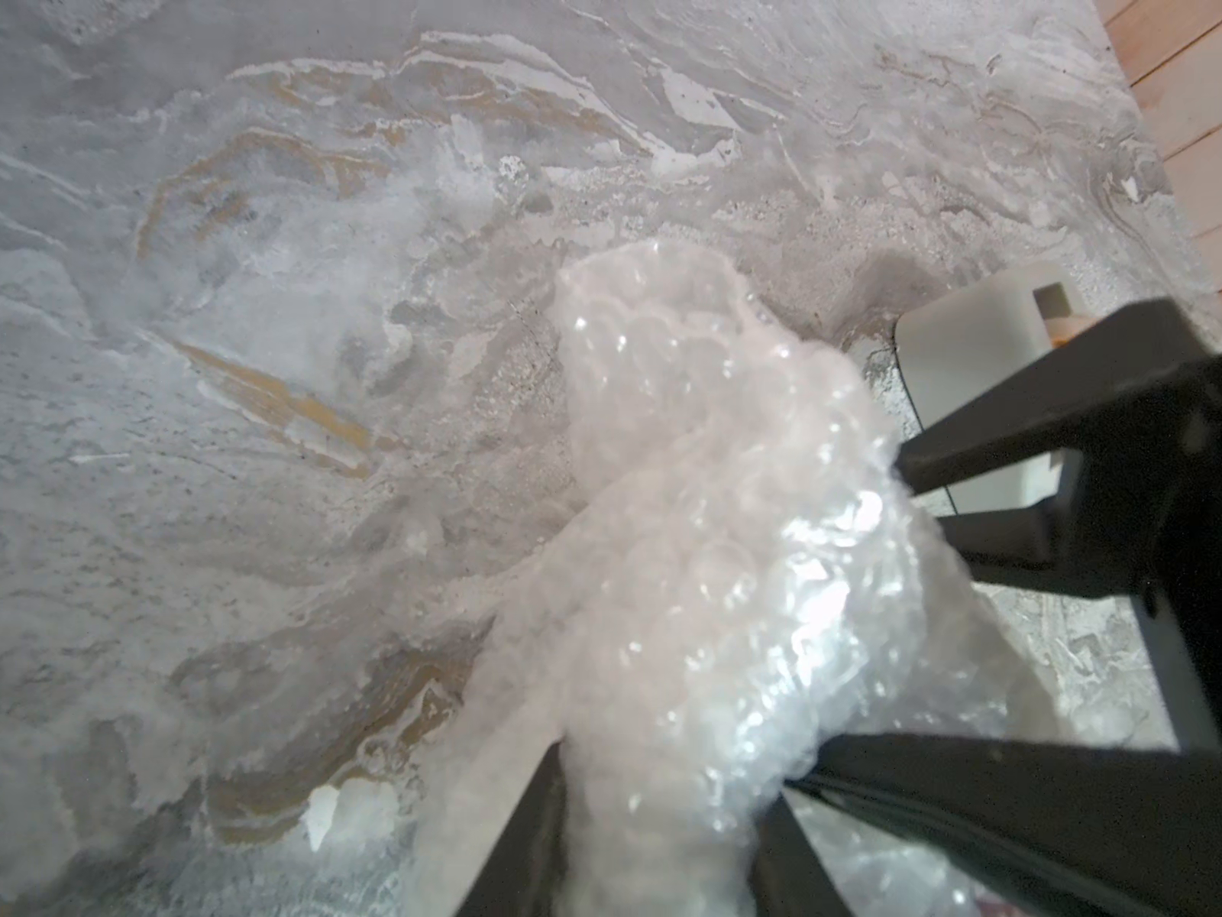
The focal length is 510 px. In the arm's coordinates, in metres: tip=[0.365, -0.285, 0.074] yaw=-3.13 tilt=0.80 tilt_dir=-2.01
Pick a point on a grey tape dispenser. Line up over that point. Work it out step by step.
Grey tape dispenser: pixel (969, 357)
Spot straight below the gripper: (651, 757)
Gap right in the picture ≈ 0.148 m
Gap up in the picture ≈ 0.112 m
Picture right, in the arm's axes = (cos(yaw), sin(yaw)) = (cos(-3.13), sin(-3.13)) = (-1.000, -0.012)
Picture up, in the arm's axes = (-sin(yaw), cos(yaw)) = (0.012, -1.000)
Move = gap right × picture right + gap up × picture up = 0.148 × (-1.000, -0.012) + 0.112 × (0.012, -1.000) = (-0.147, -0.114) m
Target = tip + move = (0.365, -0.285) + (-0.147, -0.114) = (0.218, -0.399) m
Distance to move = √((-0.147)² + (-0.114)²) = 0.186 m
Lined up before the move (within 0.02 m)? 0.186 ≥ 0.02, so no
